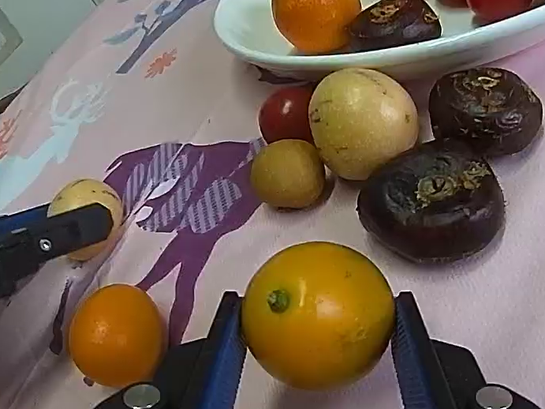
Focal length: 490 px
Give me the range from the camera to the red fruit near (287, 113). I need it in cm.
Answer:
It's about 19.7 centimetres away.
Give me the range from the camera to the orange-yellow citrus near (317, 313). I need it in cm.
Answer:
It's about 10.4 centimetres away.
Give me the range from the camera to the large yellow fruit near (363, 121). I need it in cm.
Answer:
It's about 16.4 centimetres away.
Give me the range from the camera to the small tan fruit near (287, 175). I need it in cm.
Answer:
It's about 18.2 centimetres away.
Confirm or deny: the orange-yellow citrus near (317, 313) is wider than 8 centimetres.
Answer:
No
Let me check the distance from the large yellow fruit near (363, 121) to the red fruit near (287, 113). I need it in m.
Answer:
0.044 metres
